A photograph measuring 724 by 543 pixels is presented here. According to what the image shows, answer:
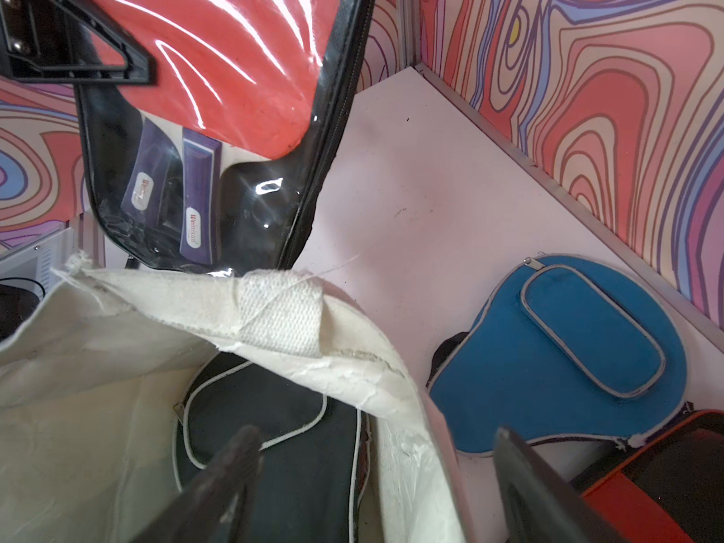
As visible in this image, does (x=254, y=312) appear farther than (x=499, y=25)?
No

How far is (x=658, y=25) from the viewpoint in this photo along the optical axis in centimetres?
29.4

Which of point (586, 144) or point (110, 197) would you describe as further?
point (586, 144)

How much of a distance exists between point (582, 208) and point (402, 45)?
500 millimetres

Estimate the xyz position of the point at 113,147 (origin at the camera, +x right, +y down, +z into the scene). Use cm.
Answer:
(-18.7, -8.7, 23.7)

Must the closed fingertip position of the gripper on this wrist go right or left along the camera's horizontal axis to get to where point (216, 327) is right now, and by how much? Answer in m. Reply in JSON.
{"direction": "left", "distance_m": 0.074}

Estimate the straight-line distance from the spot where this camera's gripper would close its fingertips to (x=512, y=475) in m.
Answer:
0.04

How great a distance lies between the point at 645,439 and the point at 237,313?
0.38m

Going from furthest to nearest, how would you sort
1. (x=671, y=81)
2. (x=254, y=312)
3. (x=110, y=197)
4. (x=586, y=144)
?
(x=586, y=144)
(x=671, y=81)
(x=110, y=197)
(x=254, y=312)

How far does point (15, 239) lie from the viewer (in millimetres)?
618

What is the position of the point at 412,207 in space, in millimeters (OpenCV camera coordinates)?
(83, -97, 493)

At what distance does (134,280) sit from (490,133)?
1.924 ft

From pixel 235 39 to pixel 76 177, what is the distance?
0.60 m

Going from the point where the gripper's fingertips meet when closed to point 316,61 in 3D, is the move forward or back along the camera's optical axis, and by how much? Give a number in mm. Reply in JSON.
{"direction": "forward", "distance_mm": 87}

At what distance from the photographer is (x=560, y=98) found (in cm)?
42.1

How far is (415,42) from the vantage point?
664 mm

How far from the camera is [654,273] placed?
394mm

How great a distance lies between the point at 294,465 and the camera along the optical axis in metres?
0.30

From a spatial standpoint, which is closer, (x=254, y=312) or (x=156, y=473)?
(x=254, y=312)

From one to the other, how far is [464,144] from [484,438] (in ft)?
1.43

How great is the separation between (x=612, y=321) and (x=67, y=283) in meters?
0.47

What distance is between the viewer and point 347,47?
173 mm

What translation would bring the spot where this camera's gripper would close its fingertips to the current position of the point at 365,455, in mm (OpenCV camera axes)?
(-1, 120, 206)

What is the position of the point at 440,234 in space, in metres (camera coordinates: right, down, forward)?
(0.121, -0.053, 0.461)

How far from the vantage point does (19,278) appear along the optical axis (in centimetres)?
58.2

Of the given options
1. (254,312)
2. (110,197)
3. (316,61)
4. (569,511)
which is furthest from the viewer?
(110,197)

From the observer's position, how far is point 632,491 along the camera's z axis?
27.0 cm
